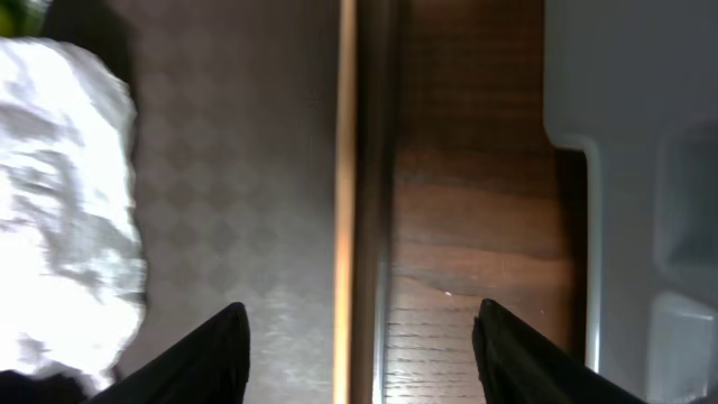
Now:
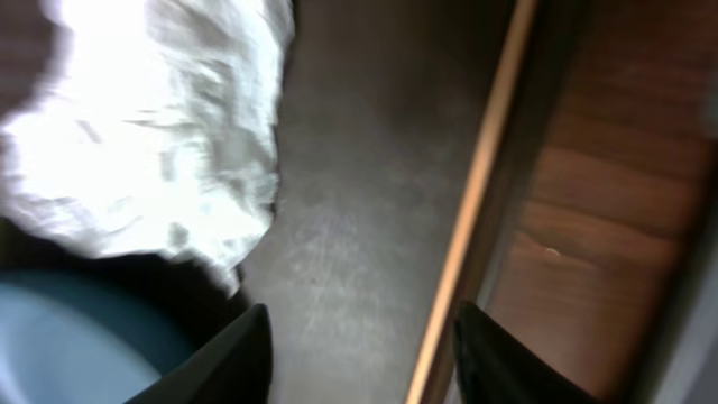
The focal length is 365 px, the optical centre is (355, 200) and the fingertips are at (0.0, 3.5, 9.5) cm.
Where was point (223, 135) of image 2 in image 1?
[63, 225]
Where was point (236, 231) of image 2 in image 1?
[100, 330]
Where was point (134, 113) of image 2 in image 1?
out of view
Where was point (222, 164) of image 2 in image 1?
[64, 257]
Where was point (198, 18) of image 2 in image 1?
[4, 111]
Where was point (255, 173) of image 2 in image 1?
[110, 262]
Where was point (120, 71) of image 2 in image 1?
out of view
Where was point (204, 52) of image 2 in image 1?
[24, 143]
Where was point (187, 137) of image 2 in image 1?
[18, 233]
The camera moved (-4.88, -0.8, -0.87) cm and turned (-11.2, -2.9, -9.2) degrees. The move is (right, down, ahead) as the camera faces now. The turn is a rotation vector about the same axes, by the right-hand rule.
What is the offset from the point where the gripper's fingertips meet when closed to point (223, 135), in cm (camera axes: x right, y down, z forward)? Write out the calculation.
Match in image 1: (63, 225)
Lens distortion: small
Corrected for the turn = (63, 225) rotated by (11.2, 2.9, 9.2) degrees = (93, 109)
Shift in x = 93 − 223 = -130 px
Pixels from centre = 93 − 355 = -262 px
Depth = (focal length × move right − pixels from centre × move ahead) ÷ shift = (365 × (-4.88) − (-262) × (-0.87)) ÷ (-130) = (-1781.2 − 227.94) ÷ (-130) = -2009.14 ÷ (-130) = 15.5 cm
Right of the camera = (x − centre x) × depth ÷ focal length = (223 − 355) × 15.5 ÷ 365 = -5.6 cm
Down from the camera = (y − centre y) × depth ÷ focal length = (135 − 200) × 15.5 ÷ 365 = -2.8 cm
From the fingertips = (right, down, depth) − fingertips = (-5.6, -2.8, 15.5) − (0.0, 3.5, 9.5) = (-5.6, -6.3, 6.0) cm
Between the fingers? no
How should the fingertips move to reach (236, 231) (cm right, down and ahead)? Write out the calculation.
Match in image 1: (100, 330)
Lens distortion: small
Corrected for the turn = (100, 330) rotated by (11.2, 2.9, 9.2) degrees = (125, 214)
Shift in x = 125 − 236 = -111 px
Pixels from centre = 125 − 355 = -230 px
Depth = (focal length × move right − pixels from centre × move ahead) ÷ shift = (365 × (-4.88) − (-230) × (-0.87)) ÷ (-111) = (-1781.2 − 200.1) ÷ (-111) = -1981.3 ÷ (-111) = 17.8 cm
Right of the camera = (x − centre x) × depth ÷ focal length = (236 − 355) × 17.8 ÷ 365 = -5.8 cm
Down from the camera = (y − centre y) × depth ÷ focal length = (231 − 200) × 17.8 ÷ 365 = 1.5 cm
From the fingertips = (right, down, depth) − fingertips = (-5.8, 1.5, 17.8) − (0.0, 3.5, 9.5) = (-5.8, -2.0, 8.3) cm
Between the fingers? no
